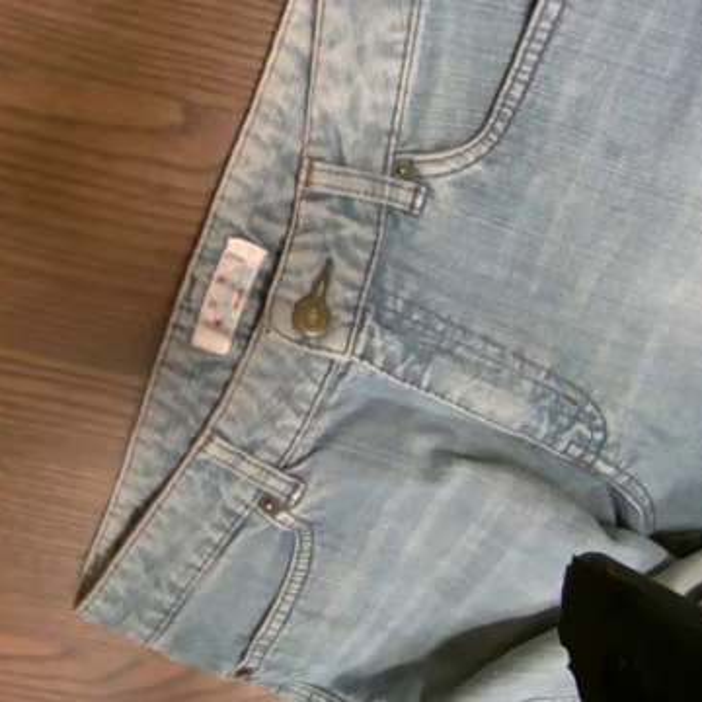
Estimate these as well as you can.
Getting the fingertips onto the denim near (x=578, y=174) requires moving 14 centimetres to the right, 2 centimetres up and 21 centimetres forward.
